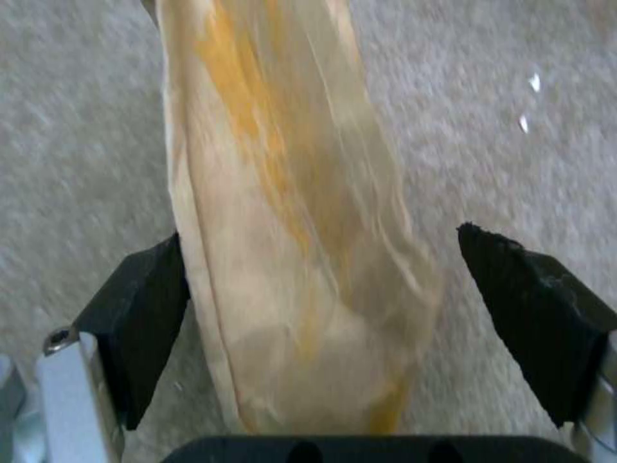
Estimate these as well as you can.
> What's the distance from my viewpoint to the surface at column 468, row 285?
Roughly 0.155 meters.
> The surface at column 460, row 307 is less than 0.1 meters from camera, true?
No.
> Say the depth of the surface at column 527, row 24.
Roughly 0.219 meters.
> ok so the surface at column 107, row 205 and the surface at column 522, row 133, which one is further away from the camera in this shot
The surface at column 522, row 133.
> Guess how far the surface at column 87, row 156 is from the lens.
Roughly 0.139 meters.
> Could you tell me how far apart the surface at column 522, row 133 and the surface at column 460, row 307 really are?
Roughly 0.095 meters.
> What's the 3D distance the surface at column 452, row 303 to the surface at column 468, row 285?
Roughly 0.012 meters.
